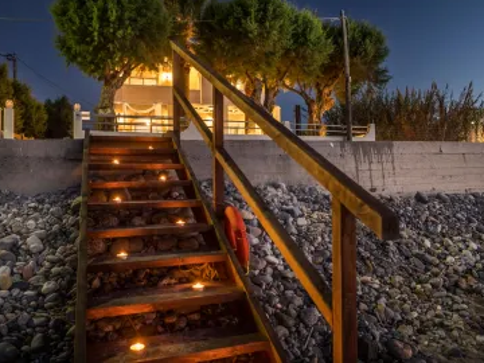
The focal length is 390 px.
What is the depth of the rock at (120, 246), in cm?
311.7
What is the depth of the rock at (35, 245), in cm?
386.4
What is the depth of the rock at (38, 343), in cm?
265.6
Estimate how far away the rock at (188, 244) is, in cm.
320.1
